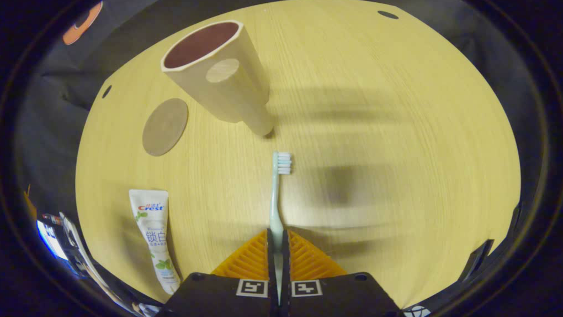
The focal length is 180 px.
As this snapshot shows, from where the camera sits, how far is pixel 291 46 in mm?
207

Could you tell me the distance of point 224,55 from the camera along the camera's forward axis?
0.311 ft

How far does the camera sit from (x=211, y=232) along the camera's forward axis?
158 millimetres

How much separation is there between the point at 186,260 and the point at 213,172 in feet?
0.419

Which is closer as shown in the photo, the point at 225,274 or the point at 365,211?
the point at 225,274

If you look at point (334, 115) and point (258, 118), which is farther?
point (334, 115)

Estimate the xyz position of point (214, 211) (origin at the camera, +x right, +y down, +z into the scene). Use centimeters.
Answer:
(-6.6, 6.0, 16.3)

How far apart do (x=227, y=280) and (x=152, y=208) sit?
14.7 cm

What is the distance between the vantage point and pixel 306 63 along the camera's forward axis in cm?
19.3

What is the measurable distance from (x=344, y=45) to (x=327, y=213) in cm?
24.7

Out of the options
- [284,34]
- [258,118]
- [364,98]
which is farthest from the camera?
[284,34]

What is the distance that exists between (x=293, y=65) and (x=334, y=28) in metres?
0.132

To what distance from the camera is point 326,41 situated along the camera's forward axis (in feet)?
0.657

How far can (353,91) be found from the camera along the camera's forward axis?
6.79 inches

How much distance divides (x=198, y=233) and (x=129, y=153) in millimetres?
194

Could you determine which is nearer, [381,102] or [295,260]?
[295,260]

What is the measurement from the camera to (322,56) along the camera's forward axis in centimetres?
19.3

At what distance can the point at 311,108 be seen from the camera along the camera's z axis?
17.5 cm

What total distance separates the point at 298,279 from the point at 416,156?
6.42 inches

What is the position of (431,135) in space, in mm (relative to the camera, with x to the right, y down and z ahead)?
(166, -28, 144)

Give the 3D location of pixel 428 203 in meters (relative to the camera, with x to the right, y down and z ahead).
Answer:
(0.147, 0.051, 0.128)

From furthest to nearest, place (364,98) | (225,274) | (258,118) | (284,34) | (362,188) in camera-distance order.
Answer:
(284,34), (364,98), (362,188), (258,118), (225,274)

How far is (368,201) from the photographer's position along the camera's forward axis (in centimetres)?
14.2
